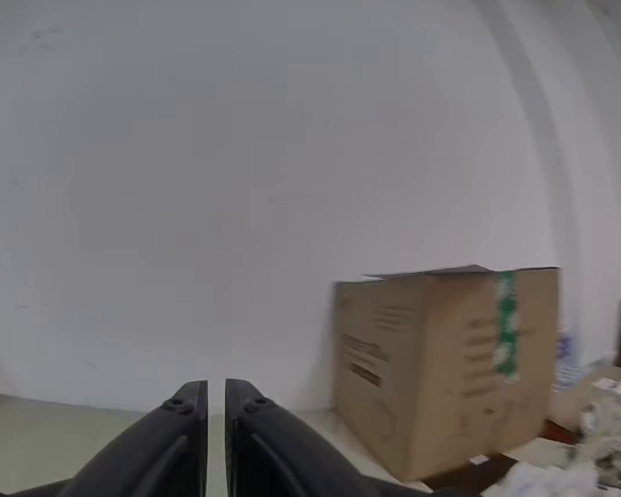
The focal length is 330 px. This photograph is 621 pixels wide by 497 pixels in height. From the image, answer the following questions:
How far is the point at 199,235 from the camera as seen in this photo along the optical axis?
117.8 cm

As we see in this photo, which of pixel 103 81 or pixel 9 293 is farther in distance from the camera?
pixel 103 81

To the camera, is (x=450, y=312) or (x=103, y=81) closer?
(x=450, y=312)

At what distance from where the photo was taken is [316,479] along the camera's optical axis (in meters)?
0.059

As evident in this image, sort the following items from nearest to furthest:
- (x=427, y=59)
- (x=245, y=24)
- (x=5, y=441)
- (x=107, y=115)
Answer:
(x=5, y=441) → (x=107, y=115) → (x=245, y=24) → (x=427, y=59)

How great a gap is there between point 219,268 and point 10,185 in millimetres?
1003

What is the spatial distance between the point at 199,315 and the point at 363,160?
0.951 m

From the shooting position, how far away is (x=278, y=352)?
120.3 cm

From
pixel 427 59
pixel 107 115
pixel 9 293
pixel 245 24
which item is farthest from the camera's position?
pixel 427 59

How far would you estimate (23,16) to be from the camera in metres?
1.063

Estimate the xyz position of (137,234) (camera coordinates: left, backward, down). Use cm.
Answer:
(64.4, -110.6, -5.5)

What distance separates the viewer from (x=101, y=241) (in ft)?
3.472

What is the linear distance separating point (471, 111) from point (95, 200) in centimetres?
198.5

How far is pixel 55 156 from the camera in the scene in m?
1.042

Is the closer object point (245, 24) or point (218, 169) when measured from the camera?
point (218, 169)

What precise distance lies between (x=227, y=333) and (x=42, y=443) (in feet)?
2.454

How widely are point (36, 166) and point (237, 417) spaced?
150.3 cm

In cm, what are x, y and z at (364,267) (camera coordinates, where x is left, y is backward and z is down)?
(-22.3, -135.4, 7.6)

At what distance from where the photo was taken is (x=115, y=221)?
108.6 cm

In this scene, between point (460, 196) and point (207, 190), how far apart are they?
121.1 cm

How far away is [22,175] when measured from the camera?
3.221ft

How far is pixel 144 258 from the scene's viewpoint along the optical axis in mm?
1100

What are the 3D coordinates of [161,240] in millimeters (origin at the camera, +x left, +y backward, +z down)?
(551, -1131, -32)
